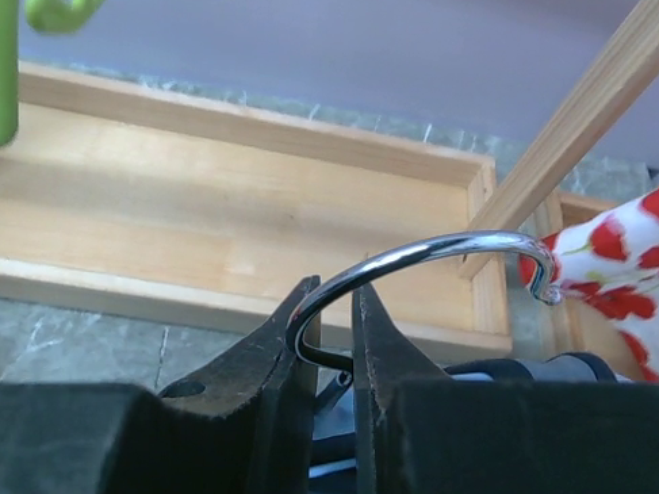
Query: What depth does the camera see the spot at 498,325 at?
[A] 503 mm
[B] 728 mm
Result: [A]
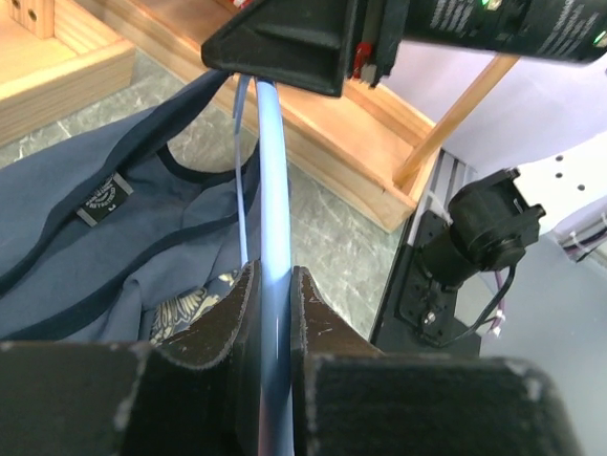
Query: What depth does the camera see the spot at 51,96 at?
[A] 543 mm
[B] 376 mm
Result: [B]
